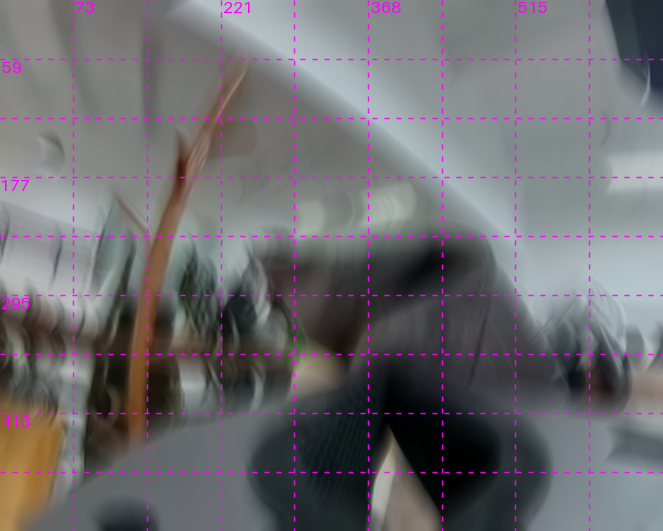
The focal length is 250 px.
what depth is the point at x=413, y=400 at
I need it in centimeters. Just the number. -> 8.2
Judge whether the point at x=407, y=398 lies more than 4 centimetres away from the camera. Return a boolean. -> true
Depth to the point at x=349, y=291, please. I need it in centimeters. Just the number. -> 12.3
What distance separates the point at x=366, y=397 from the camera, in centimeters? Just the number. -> 8.4
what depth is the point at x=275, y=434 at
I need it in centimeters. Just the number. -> 6.4
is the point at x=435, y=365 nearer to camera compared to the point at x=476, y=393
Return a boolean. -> false
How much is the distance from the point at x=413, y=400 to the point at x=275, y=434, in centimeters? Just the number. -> 4.9
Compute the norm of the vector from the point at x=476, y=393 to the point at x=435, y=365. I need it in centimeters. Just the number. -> 2.4
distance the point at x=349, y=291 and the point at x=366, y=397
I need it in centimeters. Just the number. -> 5.2
